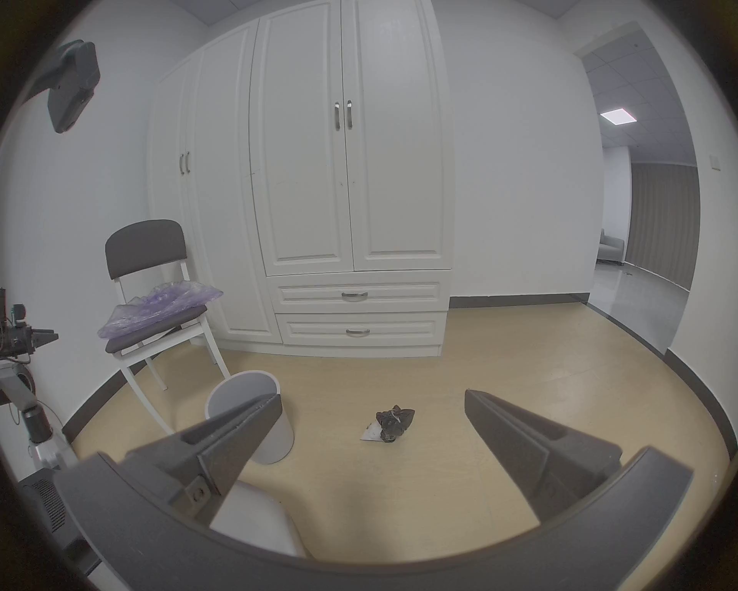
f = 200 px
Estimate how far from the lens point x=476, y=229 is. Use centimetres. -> Roughly 121.4 cm.
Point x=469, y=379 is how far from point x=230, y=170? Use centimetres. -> Roughly 137.5 cm.
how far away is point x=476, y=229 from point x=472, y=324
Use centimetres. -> Roughly 63.2 cm.
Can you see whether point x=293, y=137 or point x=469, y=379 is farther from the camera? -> Point x=469, y=379.
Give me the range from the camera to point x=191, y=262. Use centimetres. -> Roughly 82.2 cm.
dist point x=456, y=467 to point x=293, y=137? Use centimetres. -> Roughly 124.6 cm.
